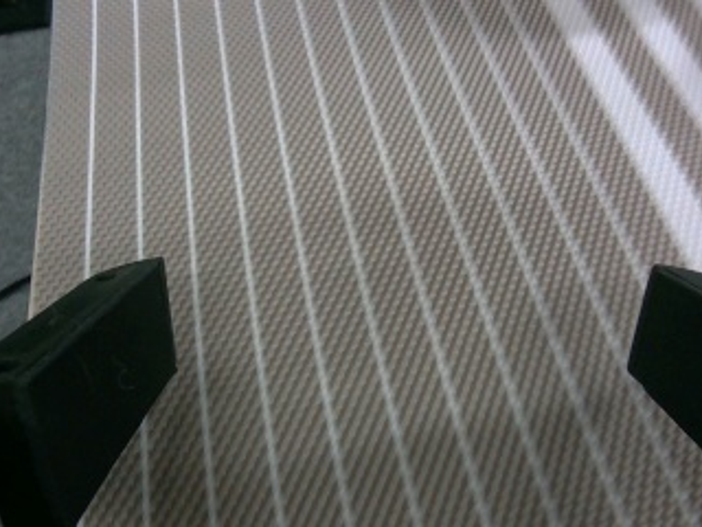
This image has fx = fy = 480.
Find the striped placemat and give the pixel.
(387, 220)
